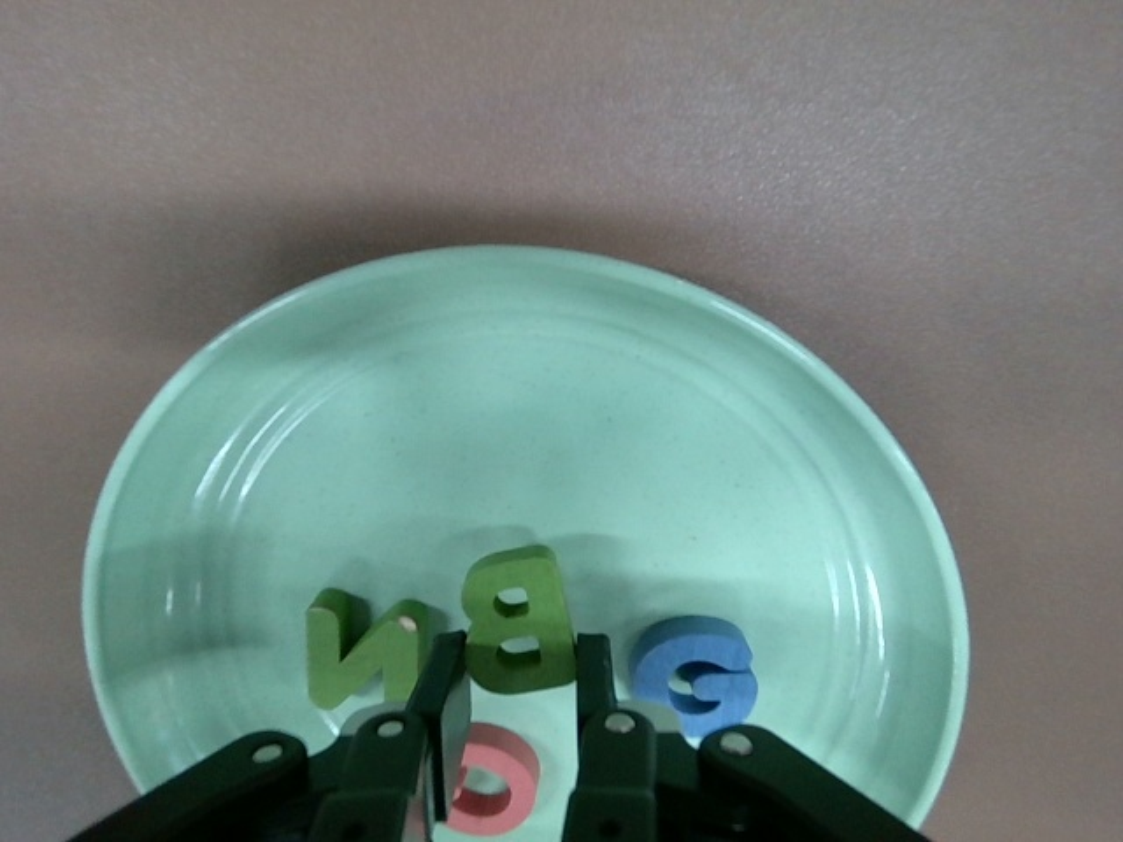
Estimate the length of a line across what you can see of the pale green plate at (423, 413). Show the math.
True size ≈ 17.7 cm
Opposite edges: (98, 507), (949, 546)
Size in pixels = √((949 − 98)² + (546 − 507)²) = 852 px
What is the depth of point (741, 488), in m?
0.16
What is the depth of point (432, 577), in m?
0.17
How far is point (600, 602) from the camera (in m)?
0.17
